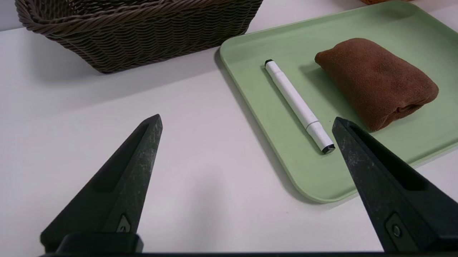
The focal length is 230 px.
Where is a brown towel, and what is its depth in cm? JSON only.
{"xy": [387, 88], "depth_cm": 25.0}
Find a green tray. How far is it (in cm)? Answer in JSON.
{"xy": [391, 22], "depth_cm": 39.9}
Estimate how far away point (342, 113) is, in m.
0.291
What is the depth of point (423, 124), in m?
0.283
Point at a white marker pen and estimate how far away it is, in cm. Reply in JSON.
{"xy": [307, 118], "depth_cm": 26.8}
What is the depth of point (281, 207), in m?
0.229
